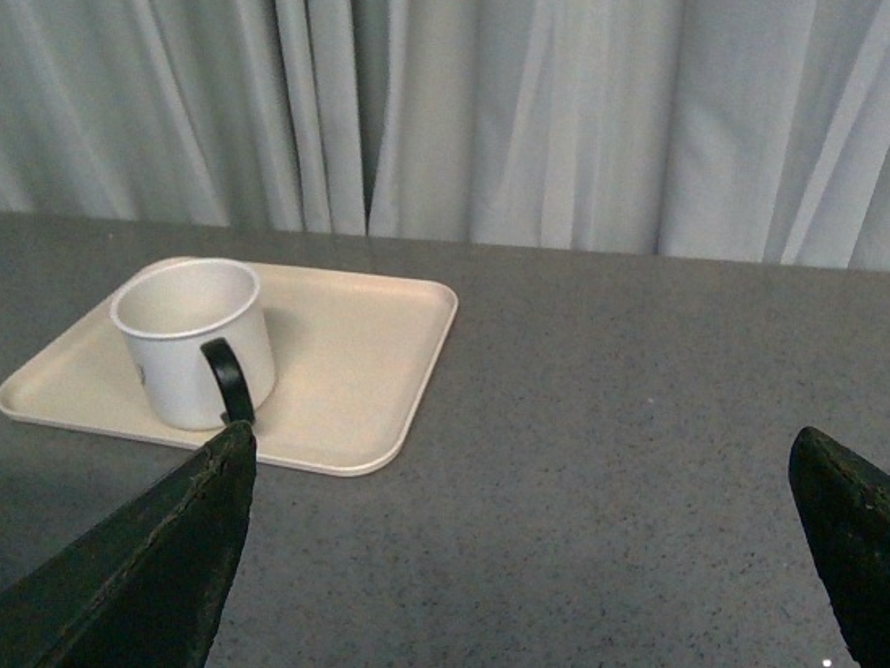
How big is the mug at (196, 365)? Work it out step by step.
Real size ≈ 12.0 cm
Endpoints: (179, 262), (208, 429)
Size in the image = √((208 − 179)² + (429 − 262)²) = 169 px
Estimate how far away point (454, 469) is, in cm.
41.6
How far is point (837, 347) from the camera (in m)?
0.523
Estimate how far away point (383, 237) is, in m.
0.707
